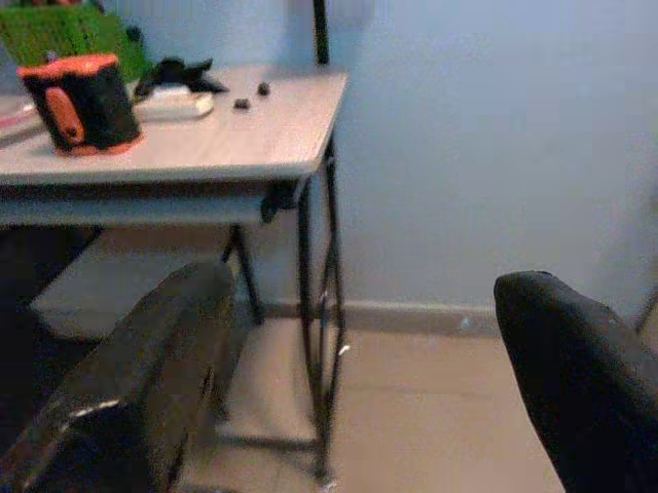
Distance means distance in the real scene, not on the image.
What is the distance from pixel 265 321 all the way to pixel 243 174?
0.742 metres

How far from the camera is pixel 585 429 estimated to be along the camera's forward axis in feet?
0.216

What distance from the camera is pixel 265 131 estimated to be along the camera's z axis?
0.490 metres

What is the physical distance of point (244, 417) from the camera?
89.4 centimetres

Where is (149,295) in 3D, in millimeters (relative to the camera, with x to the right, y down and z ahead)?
(-35, 9, 80)

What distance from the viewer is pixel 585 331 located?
70 mm

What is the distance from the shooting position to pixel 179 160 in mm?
432

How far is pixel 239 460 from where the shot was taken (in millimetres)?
891

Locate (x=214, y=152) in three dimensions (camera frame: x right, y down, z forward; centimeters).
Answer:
(-12.6, -10.4, 44.8)

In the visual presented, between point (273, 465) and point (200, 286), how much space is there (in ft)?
3.024

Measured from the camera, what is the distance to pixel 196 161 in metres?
0.430

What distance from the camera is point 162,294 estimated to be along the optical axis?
0.256 ft

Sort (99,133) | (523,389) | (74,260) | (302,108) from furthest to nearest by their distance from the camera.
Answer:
(74,260) → (302,108) → (99,133) → (523,389)

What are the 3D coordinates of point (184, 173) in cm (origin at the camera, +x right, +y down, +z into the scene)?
(-15.0, -7.7, 42.4)

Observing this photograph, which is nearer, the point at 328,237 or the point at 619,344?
the point at 619,344

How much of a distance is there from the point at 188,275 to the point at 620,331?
8.0cm

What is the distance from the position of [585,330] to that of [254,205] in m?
0.424

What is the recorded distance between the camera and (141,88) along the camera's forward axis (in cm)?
57.5

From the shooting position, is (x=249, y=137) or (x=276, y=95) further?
(x=276, y=95)

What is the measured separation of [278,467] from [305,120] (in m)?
0.721

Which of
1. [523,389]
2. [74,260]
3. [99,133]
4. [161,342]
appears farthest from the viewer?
[74,260]

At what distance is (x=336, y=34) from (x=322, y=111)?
278 mm
